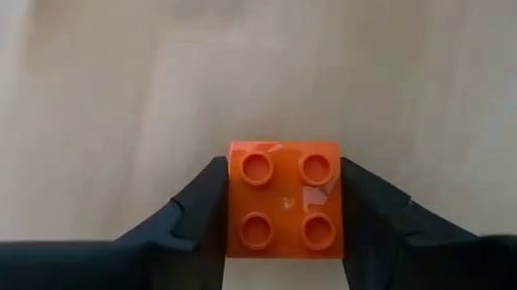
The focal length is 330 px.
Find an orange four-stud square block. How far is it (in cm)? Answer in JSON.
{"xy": [284, 200], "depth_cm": 8.6}
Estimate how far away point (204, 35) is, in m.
0.12
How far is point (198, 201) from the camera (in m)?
0.08
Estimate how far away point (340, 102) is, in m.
0.11
